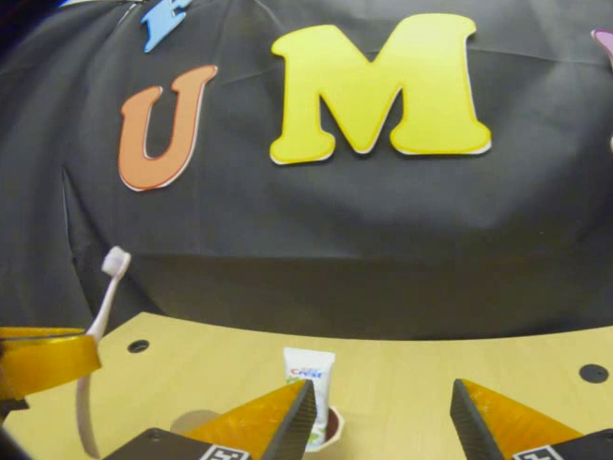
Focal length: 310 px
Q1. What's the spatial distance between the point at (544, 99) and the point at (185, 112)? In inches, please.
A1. Best guess: 24.6 in.

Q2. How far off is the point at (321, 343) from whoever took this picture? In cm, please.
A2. The depth is 52.0 cm.

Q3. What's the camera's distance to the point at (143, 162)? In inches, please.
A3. The point at (143, 162) sits about 23.8 in away.

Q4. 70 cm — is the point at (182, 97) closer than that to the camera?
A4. yes

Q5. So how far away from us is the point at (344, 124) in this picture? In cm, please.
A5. That's 45.3 cm.

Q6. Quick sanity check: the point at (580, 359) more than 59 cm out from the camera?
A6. no

